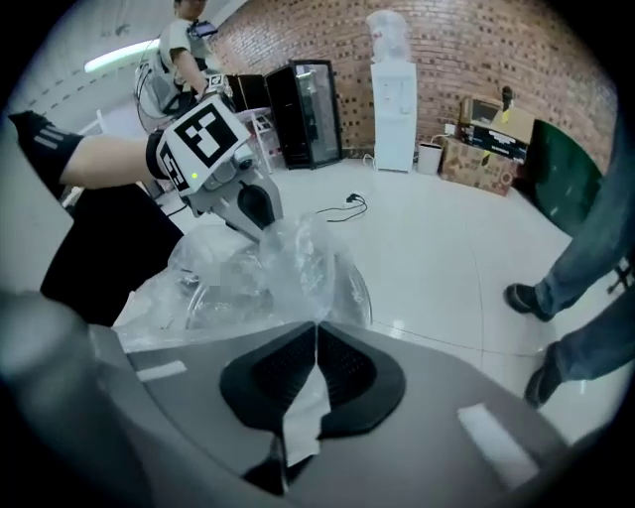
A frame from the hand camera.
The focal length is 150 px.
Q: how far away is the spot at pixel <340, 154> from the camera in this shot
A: Around 151.3 centimeters.
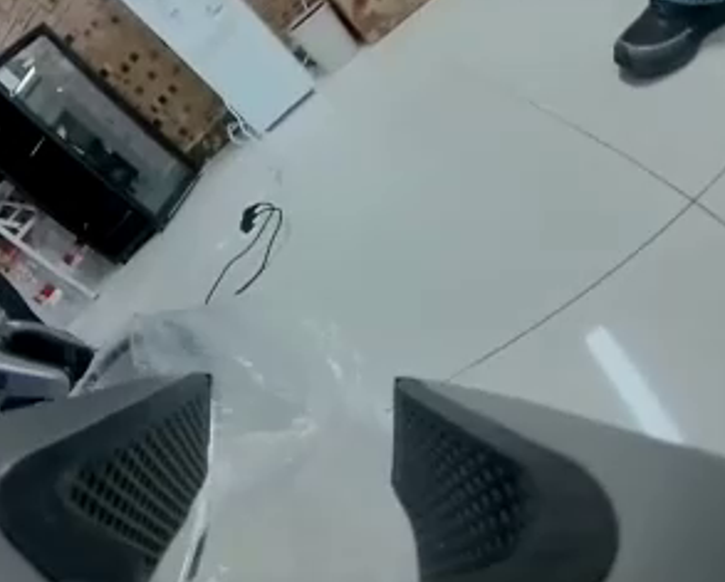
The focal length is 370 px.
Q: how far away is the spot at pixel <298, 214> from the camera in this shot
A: Around 84.8 centimeters.
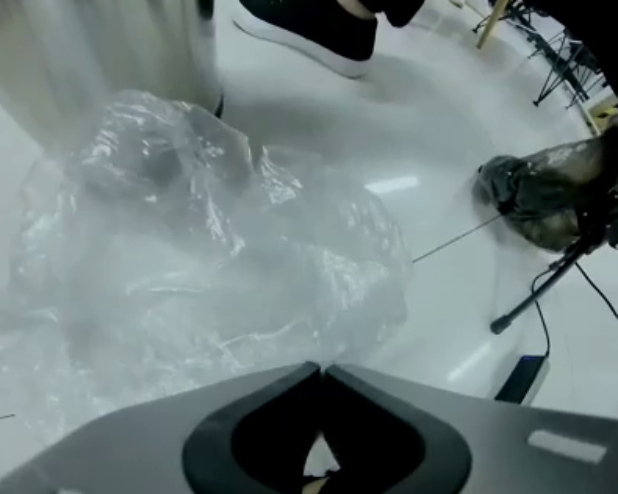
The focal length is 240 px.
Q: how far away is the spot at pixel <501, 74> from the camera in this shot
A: Around 57.0 centimeters.
